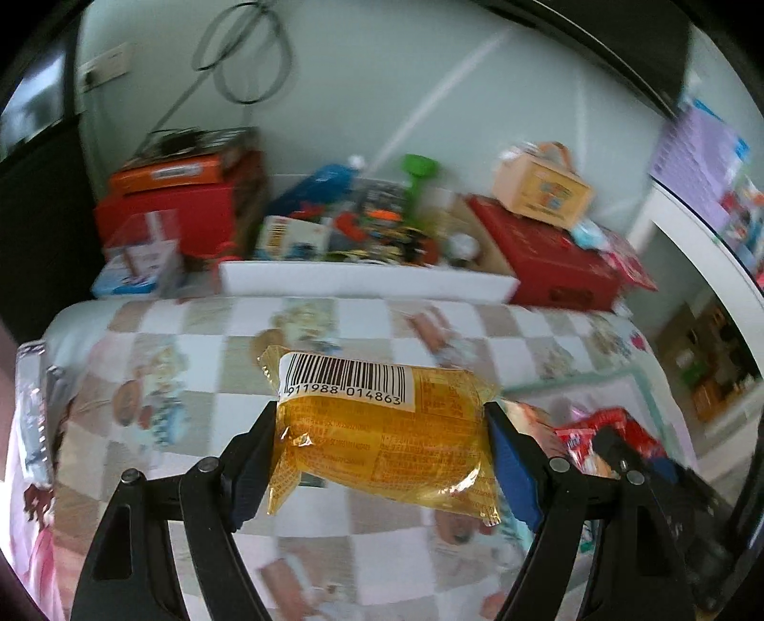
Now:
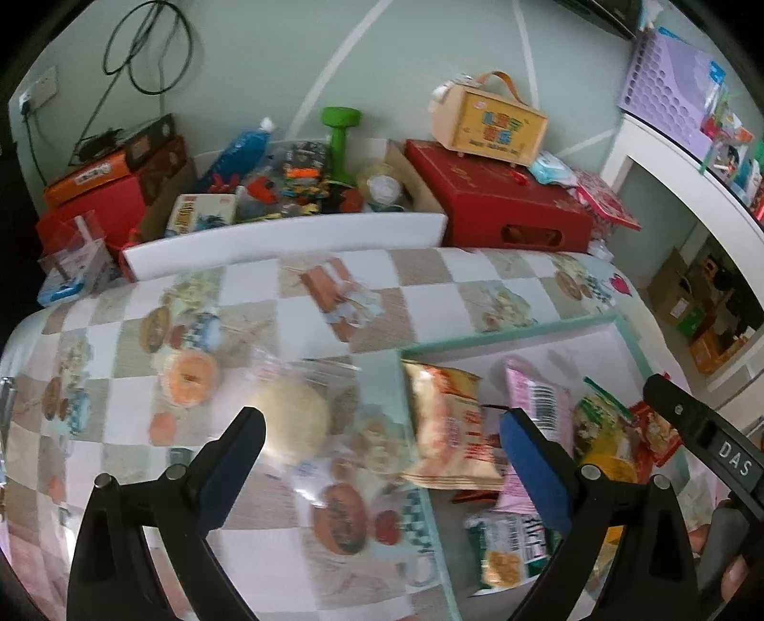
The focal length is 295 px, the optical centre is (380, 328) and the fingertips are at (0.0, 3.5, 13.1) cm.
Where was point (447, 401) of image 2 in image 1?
[539, 429]
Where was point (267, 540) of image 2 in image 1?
[397, 538]
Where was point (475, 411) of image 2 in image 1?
[555, 436]
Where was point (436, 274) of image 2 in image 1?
[510, 329]
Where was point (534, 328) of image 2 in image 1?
[578, 378]
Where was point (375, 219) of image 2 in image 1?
[466, 278]
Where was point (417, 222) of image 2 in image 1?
[495, 283]
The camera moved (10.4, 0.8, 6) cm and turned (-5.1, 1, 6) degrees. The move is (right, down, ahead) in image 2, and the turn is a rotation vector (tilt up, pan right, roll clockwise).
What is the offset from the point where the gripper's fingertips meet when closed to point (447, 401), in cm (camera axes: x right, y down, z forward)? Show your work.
Match in image 1: (539, 429)
Lens distortion: too large to triangulate
Depth ≈ 17.8 cm
Right of the camera ≈ 4.2 cm
Down from the camera ≈ 4.6 cm
Offset = (right, down, depth) - fingertips = (4.2, 4.6, 17.8) - (0.0, 3.5, 13.1) = (4.2, 1.1, 4.7) cm
Between the fingers? no
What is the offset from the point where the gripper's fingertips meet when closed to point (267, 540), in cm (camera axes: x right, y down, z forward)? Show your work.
Match in image 1: (397, 538)
Lens distortion: too large to triangulate
Depth ≈ 15.3 cm
Right of the camera ≈ -7.8 cm
Down from the camera ≈ 14.5 cm
Offset = (right, down, depth) - fingertips = (-7.8, 14.5, 15.3) - (0.0, 3.5, 13.1) = (-7.8, 11.0, 2.2) cm
Between the fingers? no
